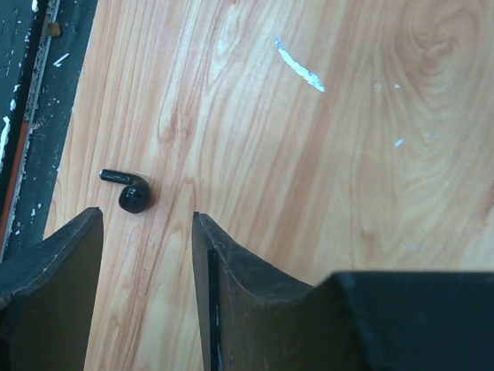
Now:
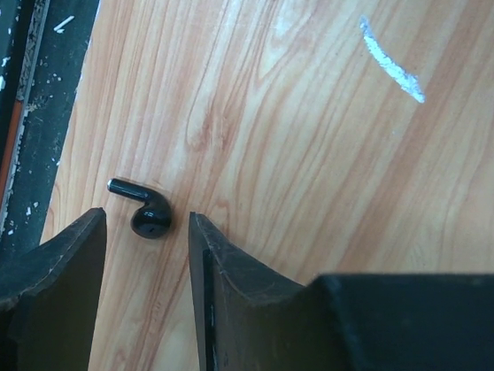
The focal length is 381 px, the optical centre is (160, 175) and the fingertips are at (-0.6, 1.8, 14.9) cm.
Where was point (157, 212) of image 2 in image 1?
[138, 188]
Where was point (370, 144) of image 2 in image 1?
[292, 124]
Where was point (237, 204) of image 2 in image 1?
[200, 180]
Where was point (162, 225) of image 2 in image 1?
[143, 198]
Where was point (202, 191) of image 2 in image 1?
[173, 173]
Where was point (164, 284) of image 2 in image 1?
[148, 252]
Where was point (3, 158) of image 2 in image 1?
[12, 166]
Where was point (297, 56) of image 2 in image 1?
[234, 66]
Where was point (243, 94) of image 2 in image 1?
[198, 96]
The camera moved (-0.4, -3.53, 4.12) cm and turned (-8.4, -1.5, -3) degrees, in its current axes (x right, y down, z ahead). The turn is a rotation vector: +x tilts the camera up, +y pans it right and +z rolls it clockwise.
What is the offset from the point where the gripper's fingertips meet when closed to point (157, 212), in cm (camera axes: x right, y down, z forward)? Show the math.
Same point in image 1: (138, 188)
Lens distortion: small
Without the rotation = (138, 188) rotated by (8.4, 1.5, 3) degrees = (149, 131)
Shift in y = 131 − 212 = -81 px
Pixels from centre = 131 − 175 = -44 px
Depth = (focal length × move down − pixels from centre × move ahead) ÷ shift = (381 × (-3.53) − (-44) × 4.12) ÷ (-81) = (-1344.93 − (-181.28)) ÷ (-81) = -1163.65 ÷ (-81) = 14.4 cm
Right of the camera = (x − centre x) × depth ÷ focal length = (157 − 160) × 14.4 ÷ 381 = -0.1 cm
Down from the camera = (y − centre y) × depth ÷ focal length = (212 − 175) × 14.4 ÷ 381 = 1.4 cm
From the fingertips = (right, down, depth) − fingertips = (-0.1, 1.4, 14.4) − (-0.6, 1.8, 14.9) = (0.5, -0.4, -0.5) cm
Between the fingers? yes
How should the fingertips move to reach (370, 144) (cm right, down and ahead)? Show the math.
Same point in image 1: (292, 124)
Lens distortion: small
Without the rotation = (292, 124) rotated by (8.4, 1.5, 3) degrees = (312, 72)
Shift in y = 72 − 144 = -72 px
Pixels from centre = 72 − 175 = -103 px
Depth = (focal length × move down − pixels from centre × move ahead) ÷ shift = (381 × (-3.53) − (-103) × 4.12) ÷ (-72) = (-1344.93 − (-424.36)) ÷ (-72) = -920.57 ÷ (-72) = 12.8 cm
Right of the camera = (x − centre x) × depth ÷ focal length = (370 − 160) × 12.8 ÷ 381 = 7.1 cm
Down from the camera = (y − centre y) × depth ÷ focal length = (144 − 175) × 12.8 ÷ 381 = -1.0 cm
From the fingertips = (right, down, depth) − fingertips = (7.1, -1.0, 12.8) − (-0.6, 1.8, 14.9) = (7.7, -2.8, -2.1) cm
Between the fingers? no
